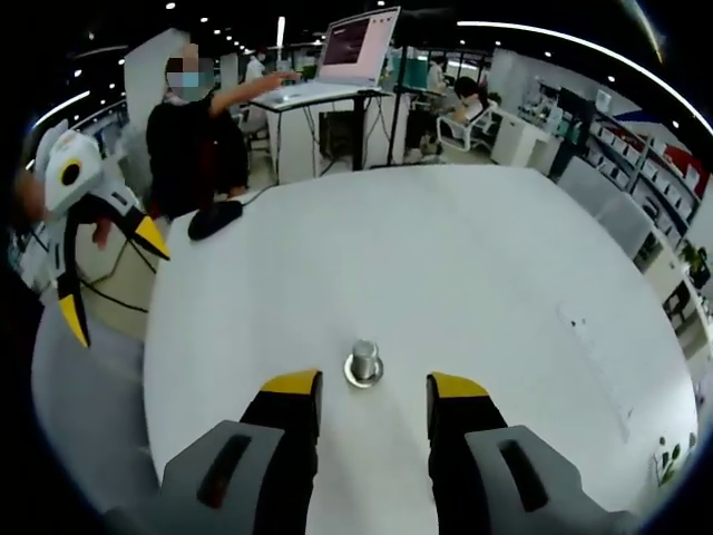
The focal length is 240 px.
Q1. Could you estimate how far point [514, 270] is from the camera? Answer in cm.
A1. 31.8

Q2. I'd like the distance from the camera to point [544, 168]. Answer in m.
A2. 2.465

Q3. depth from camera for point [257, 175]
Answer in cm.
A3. 192.3

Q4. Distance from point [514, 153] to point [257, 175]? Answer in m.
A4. 2.912

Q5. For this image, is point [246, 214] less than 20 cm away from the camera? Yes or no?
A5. No.

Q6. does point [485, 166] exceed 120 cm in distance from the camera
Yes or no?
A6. No.

